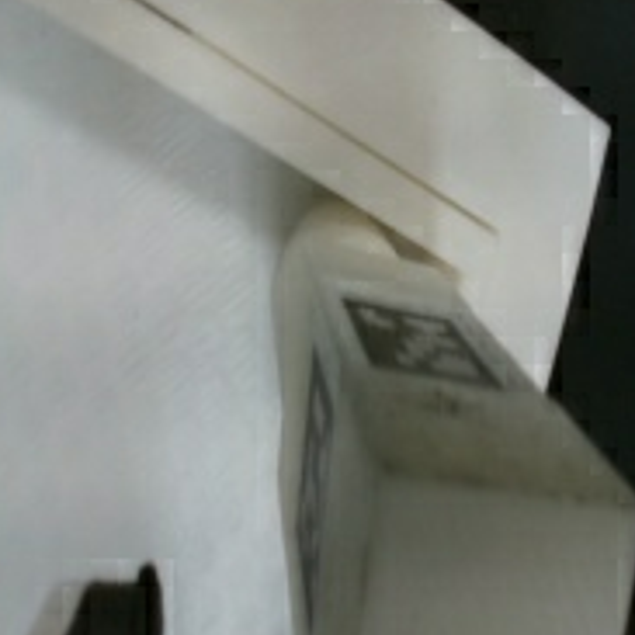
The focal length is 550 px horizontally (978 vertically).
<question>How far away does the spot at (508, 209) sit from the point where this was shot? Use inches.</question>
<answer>4.6 inches</answer>
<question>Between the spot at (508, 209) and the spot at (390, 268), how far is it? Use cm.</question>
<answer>2.8 centimetres</answer>
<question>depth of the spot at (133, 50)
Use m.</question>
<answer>0.102 metres</answer>
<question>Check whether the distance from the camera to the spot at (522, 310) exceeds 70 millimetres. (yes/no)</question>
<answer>yes</answer>
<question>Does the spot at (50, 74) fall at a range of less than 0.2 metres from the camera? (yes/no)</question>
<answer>yes</answer>
